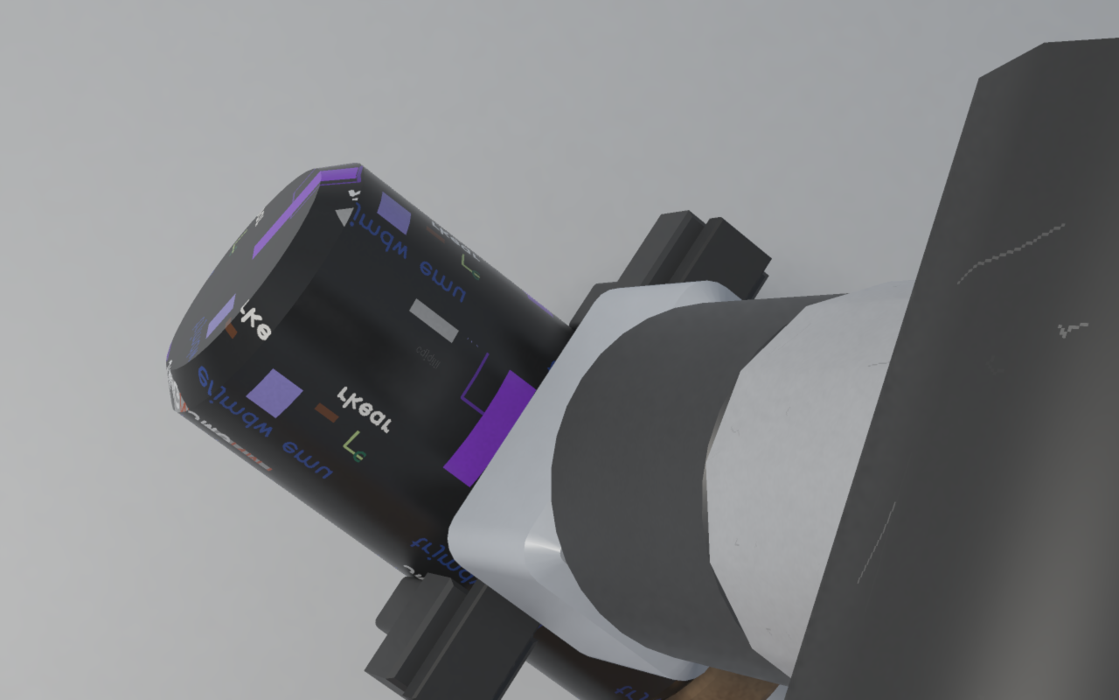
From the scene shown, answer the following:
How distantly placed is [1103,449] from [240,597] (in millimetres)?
400

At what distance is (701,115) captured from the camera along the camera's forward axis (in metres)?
0.643

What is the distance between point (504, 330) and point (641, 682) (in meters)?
0.079

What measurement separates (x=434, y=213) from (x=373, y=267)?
0.625ft

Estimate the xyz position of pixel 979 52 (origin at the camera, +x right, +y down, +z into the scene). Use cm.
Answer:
(11.7, -8.3, 64.8)

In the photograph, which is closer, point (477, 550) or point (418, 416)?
point (477, 550)

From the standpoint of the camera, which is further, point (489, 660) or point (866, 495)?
point (489, 660)

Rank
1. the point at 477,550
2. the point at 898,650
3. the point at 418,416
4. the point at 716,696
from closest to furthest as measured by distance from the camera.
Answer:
the point at 898,650
the point at 477,550
the point at 418,416
the point at 716,696

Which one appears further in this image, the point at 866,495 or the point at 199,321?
the point at 199,321

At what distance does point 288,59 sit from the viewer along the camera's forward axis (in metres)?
0.644

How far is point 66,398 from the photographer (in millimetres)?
625

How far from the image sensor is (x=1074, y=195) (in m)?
0.259

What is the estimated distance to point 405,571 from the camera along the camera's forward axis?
47.8 cm

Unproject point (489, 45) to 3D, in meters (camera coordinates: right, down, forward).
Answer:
(-0.019, -0.084, 0.646)

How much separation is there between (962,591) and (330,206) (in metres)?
0.226

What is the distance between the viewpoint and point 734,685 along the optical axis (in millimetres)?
481

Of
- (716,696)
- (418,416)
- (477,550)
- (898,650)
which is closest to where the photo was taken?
(898,650)

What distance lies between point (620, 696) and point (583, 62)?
222mm

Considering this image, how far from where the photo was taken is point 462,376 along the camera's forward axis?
1.485 feet

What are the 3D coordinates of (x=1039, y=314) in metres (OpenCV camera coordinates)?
(0.053, -0.004, 0.256)

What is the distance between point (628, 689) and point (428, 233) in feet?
0.338

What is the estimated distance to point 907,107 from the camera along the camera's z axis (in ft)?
2.116

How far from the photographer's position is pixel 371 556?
24.35 inches
